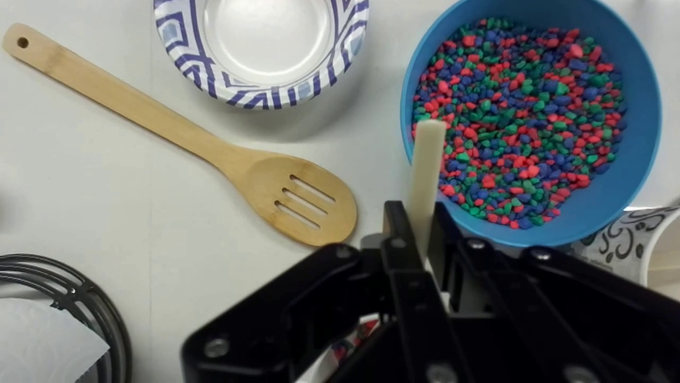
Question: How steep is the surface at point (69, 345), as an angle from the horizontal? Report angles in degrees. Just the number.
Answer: 86

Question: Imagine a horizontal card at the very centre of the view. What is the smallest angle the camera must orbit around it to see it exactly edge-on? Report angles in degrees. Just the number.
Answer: 87

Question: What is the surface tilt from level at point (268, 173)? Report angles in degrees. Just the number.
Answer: 6

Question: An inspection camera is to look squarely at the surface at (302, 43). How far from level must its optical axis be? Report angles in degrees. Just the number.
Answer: 87

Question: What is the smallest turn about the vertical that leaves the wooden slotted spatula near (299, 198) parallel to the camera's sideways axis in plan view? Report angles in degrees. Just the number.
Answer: 31

